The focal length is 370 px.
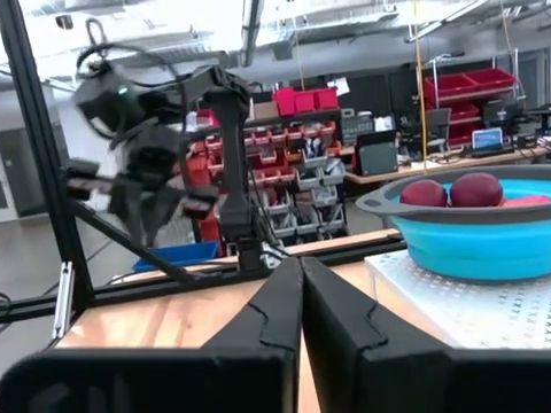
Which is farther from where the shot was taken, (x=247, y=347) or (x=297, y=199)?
(x=297, y=199)

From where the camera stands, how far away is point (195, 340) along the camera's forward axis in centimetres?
58.5

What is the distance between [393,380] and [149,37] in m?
5.478

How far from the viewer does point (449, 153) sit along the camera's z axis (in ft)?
9.347

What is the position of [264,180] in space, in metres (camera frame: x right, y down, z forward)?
(-0.075, -0.171, 2.478)

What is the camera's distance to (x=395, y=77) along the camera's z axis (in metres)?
5.141

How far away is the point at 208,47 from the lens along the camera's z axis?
4945 mm

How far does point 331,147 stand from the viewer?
8.155 feet

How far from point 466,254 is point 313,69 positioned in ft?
17.015

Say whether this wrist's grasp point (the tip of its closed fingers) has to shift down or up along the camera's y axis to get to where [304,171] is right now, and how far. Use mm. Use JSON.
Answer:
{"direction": "up", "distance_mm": 250}

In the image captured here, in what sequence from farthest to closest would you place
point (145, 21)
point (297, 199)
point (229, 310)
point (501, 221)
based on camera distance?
point (145, 21)
point (297, 199)
point (229, 310)
point (501, 221)

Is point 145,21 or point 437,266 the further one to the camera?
point 145,21

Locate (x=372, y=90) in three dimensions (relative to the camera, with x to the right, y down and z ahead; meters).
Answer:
(1.313, -1.584, 5.128)

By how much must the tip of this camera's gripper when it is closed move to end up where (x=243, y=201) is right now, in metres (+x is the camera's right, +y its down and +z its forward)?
(-0.072, -0.030, 0.656)

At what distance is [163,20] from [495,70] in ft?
14.072

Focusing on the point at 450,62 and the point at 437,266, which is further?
the point at 450,62

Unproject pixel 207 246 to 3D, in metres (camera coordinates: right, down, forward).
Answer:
(-0.493, 0.285, 2.665)

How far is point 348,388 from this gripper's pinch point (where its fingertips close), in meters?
0.048

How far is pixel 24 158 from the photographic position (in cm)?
496.1

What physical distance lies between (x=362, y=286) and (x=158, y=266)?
41.8 cm

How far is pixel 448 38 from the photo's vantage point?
5224 millimetres

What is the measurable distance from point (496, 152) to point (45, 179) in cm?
279.7

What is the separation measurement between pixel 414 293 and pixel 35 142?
710 millimetres

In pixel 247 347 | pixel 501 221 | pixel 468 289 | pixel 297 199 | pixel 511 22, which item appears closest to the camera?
pixel 247 347

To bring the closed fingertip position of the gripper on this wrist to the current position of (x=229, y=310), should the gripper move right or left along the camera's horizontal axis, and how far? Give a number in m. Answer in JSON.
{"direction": "left", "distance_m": 0.091}

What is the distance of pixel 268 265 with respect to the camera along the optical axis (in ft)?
2.651

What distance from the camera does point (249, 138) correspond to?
2480 mm
